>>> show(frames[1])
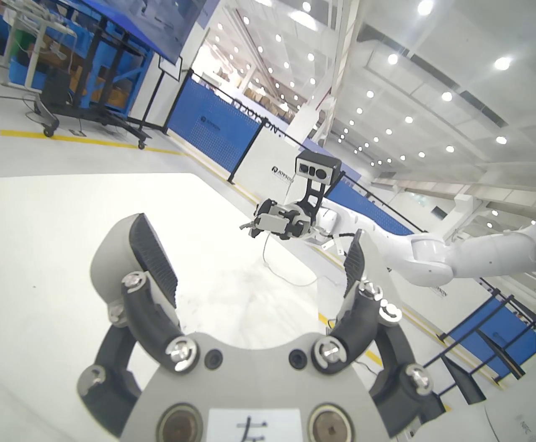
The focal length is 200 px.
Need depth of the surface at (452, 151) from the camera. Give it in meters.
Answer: Around 4.58 meters.
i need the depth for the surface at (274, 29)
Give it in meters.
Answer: Around 4.54 meters.
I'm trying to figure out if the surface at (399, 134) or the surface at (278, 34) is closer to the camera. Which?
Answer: The surface at (278, 34).
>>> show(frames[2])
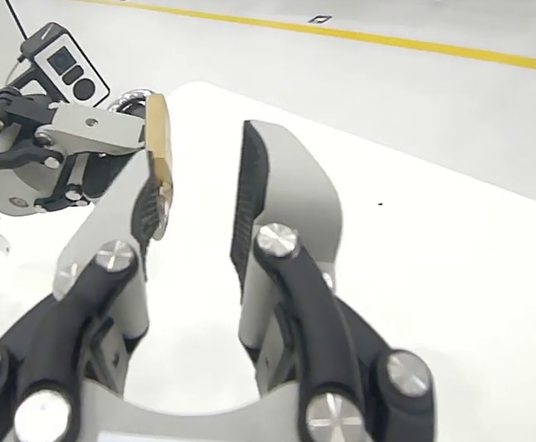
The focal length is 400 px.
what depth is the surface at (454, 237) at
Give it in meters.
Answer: Around 0.38 meters.
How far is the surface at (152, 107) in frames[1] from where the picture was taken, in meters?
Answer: Around 3.13 meters.
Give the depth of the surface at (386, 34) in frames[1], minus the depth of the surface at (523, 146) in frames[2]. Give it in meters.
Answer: 1.49 meters.
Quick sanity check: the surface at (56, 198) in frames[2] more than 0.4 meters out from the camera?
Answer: No.
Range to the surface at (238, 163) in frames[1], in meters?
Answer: Around 3.54 meters.
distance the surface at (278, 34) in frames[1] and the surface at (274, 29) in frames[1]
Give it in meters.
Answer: Around 0.16 meters.
